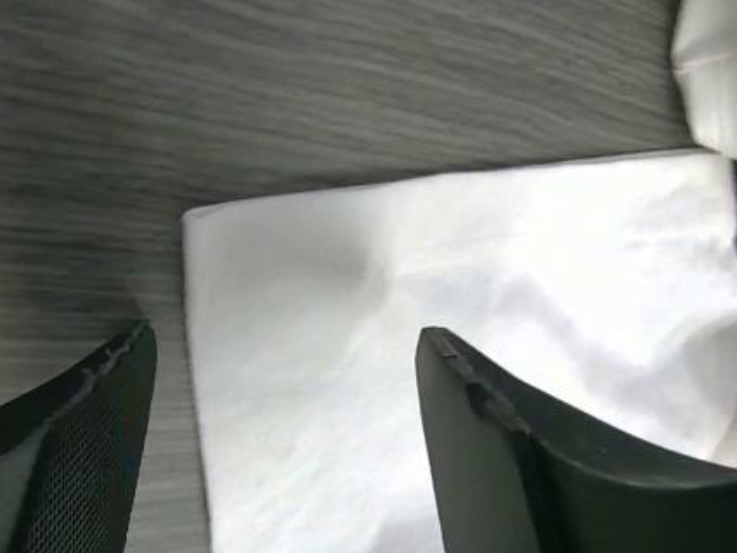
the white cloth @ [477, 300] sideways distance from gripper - 2 in right
